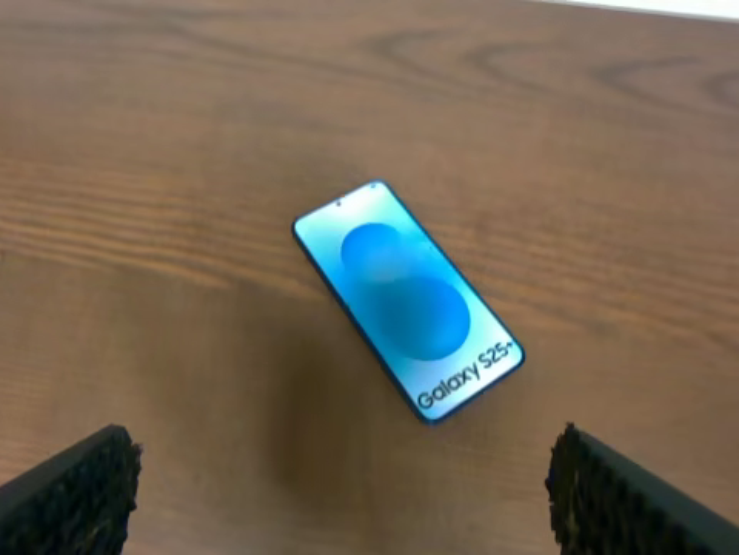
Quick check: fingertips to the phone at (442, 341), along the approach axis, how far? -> I'd say 17.5 cm.
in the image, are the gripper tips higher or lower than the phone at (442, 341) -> The gripper tips are lower in the image.
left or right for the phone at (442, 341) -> My answer: right.
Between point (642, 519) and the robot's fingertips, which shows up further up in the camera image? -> In the camera image, the robot's fingertips appear further up.
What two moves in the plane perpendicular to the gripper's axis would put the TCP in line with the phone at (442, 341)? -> It's 5.5 cm to the right and 8.9 cm down in the gripper's frame.
